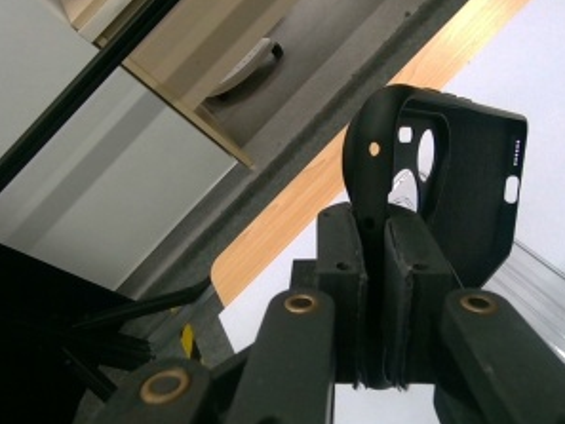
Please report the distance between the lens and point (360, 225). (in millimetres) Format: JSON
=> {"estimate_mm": 104}
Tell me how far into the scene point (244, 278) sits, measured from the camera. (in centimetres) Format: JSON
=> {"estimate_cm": 52}
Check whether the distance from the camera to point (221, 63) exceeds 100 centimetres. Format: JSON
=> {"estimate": true}
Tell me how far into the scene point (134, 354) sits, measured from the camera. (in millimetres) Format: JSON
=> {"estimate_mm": 1441}
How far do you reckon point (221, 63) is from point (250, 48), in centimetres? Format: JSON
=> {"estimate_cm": 11}
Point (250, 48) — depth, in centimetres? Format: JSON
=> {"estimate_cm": 141}
